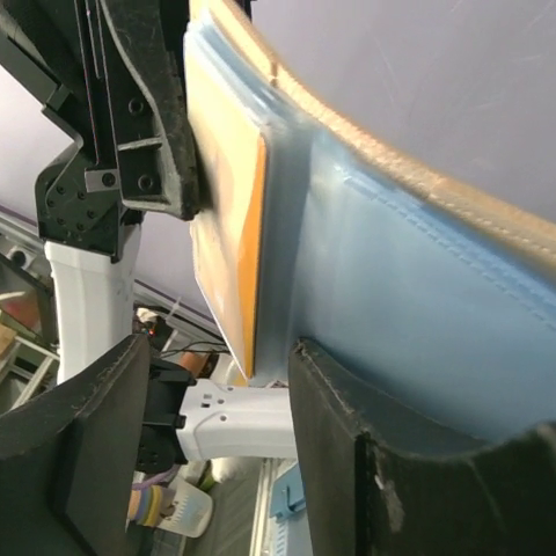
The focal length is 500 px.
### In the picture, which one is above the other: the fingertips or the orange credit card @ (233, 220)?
the orange credit card @ (233, 220)

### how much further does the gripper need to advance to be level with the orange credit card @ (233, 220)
~0.011 m

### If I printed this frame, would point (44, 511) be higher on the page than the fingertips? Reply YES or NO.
NO

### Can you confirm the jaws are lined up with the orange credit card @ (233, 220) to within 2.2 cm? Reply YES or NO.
NO

